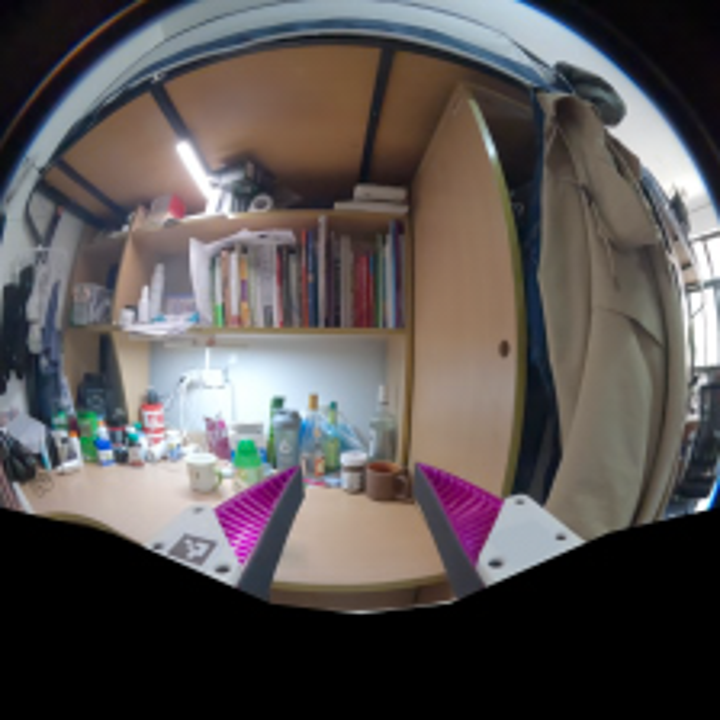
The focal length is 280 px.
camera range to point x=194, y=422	41.7in
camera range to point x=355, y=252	32.4in
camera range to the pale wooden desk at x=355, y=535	20.7in
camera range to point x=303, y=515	23.4in
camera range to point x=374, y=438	32.8in
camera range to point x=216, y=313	30.1in
